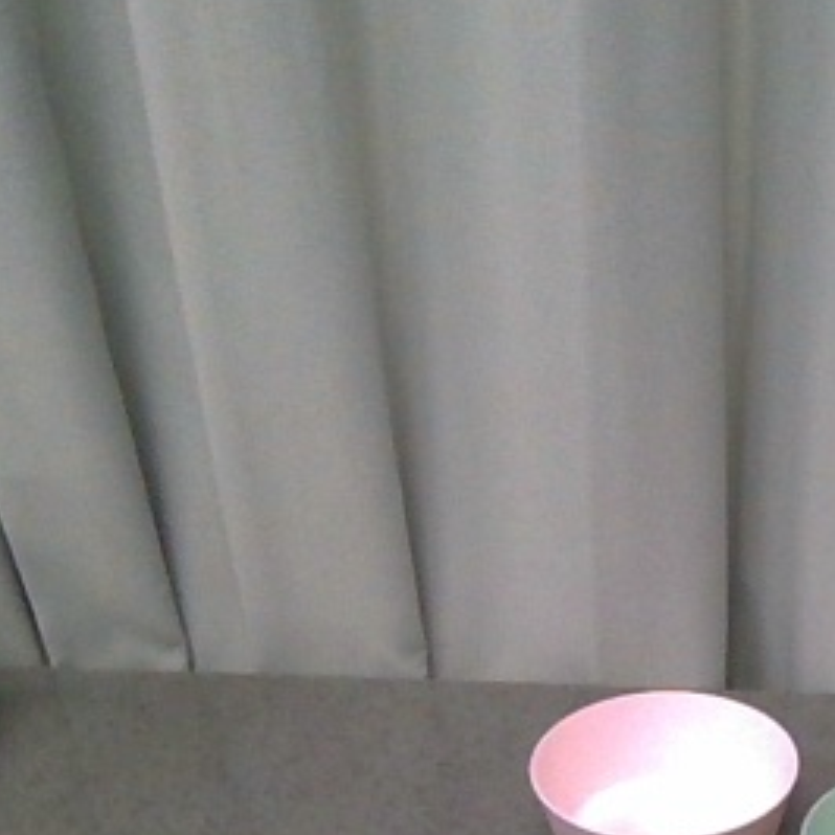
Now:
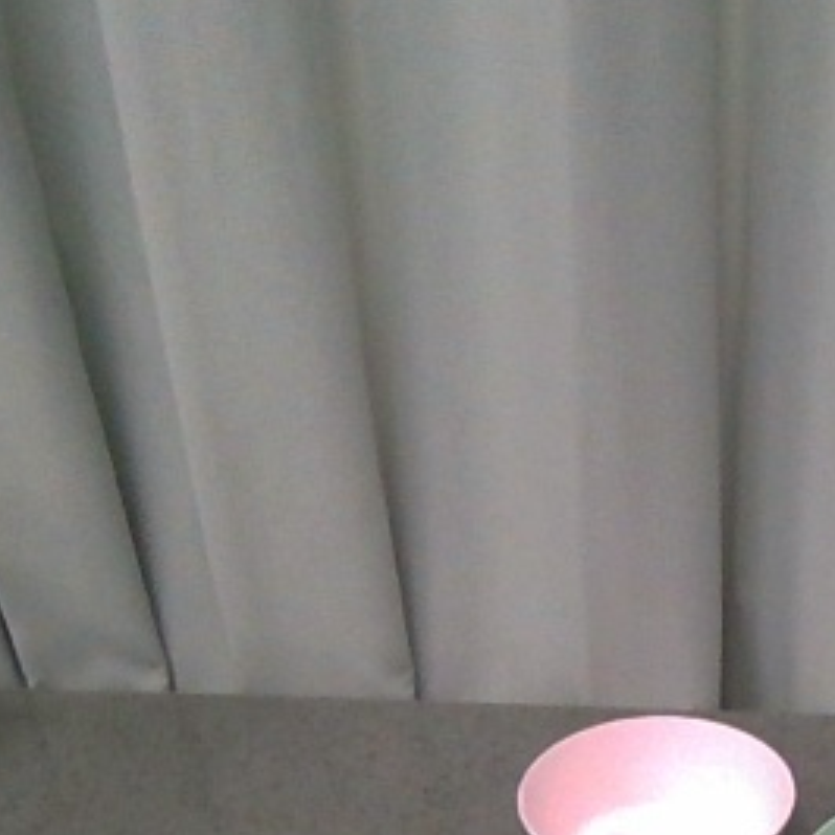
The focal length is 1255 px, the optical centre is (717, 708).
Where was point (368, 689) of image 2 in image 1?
[383, 667]
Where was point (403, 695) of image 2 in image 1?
[416, 673]
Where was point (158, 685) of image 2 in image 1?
[178, 664]
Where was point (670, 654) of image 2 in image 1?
[677, 634]
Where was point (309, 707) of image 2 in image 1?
[325, 686]
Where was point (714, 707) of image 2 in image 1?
[720, 685]
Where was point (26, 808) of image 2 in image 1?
[52, 780]
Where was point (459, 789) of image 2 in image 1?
[472, 763]
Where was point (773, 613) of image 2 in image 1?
[778, 594]
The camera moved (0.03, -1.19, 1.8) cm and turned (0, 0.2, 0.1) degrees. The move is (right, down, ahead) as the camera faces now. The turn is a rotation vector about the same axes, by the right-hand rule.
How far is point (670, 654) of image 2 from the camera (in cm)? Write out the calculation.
In image 1: (677, 634)
Lens distortion: small
Without the rotation = (677, 634) rotated by (0, -0.2, -0.1) degrees = (672, 634)
Disparity in y = 634 − 654 = -20 px
Pixels from centre = 634 − 708 = -74 px
Depth = (focal length × move down − pixels from centre × move ahead) ÷ disparity = (1255 × (-1.19) − (-74) × 1.8) ÷ (-20) = (-1493.45 − (-133.2)) ÷ (-20) = -1360.25 ÷ (-20) = 68.0 cm
